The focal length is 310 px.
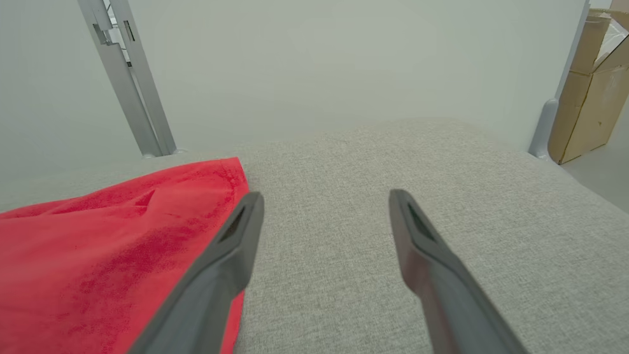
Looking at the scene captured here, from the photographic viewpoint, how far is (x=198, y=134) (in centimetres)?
67.8

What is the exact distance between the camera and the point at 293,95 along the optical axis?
2.210 feet

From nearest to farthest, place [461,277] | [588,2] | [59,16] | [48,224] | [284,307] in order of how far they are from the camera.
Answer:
[461,277], [284,307], [48,224], [59,16], [588,2]

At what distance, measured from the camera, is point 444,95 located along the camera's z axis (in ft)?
2.435

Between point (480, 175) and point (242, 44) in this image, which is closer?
point (480, 175)

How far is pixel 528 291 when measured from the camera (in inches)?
7.89

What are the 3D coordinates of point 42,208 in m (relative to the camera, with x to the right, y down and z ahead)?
(-0.234, 0.027, 0.264)

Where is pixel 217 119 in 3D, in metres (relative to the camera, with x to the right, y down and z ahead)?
(-0.206, -0.123, 0.668)

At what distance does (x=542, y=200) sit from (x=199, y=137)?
24.24 inches

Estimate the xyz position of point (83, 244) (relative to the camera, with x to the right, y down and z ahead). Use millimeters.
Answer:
(-152, 45, 204)

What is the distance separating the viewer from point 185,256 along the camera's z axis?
0.211 m

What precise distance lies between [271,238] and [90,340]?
12.5 cm

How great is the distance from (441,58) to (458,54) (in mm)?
41

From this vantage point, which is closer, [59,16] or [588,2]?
[59,16]

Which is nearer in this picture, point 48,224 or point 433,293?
point 433,293

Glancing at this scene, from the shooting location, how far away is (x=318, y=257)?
8.98 inches

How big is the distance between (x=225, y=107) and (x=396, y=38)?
1.264 feet

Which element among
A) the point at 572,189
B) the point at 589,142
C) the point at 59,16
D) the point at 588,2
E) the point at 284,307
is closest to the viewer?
the point at 284,307

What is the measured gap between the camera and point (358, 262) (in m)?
0.223

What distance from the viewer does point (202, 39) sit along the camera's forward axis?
0.584m

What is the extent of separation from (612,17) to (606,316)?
95.8 cm

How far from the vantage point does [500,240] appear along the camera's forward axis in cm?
23.7

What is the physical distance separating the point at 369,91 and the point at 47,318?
2.158ft
